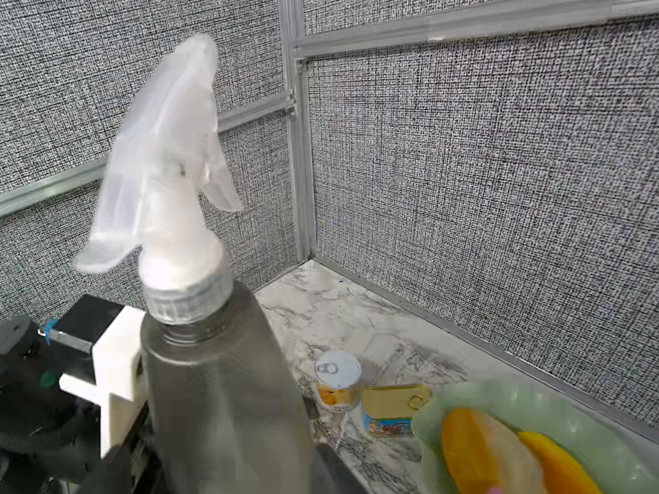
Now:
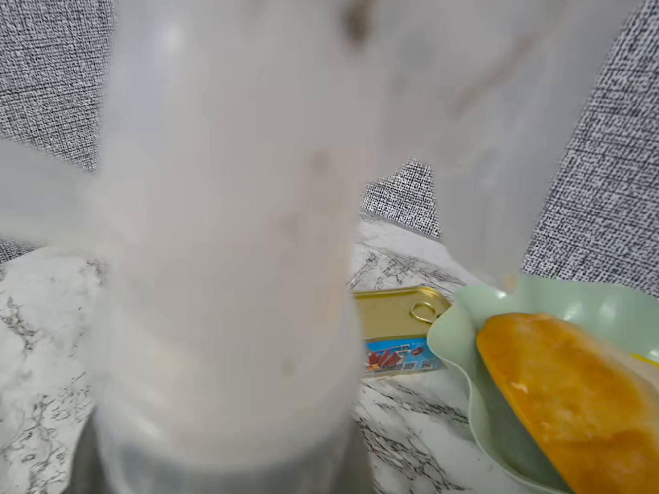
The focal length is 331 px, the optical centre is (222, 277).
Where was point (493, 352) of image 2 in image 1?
[445, 433]
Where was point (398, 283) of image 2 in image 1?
[415, 371]
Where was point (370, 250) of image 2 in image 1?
[399, 341]
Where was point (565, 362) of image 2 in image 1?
[473, 443]
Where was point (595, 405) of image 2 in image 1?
[480, 467]
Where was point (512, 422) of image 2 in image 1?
[451, 471]
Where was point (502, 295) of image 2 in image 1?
[469, 392]
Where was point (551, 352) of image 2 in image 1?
[469, 437]
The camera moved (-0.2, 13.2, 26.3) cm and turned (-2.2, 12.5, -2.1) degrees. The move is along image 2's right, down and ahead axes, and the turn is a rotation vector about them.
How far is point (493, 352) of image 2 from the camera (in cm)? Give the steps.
In image 1: (445, 433)
Lens distortion: small, but non-square pixels can throw off triangulation
Depth by eye ≈ 22.7 cm
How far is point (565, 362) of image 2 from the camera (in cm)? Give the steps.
In image 1: (473, 443)
Lens distortion: small, but non-square pixels can throw off triangulation
Depth by eye ≈ 19.6 cm
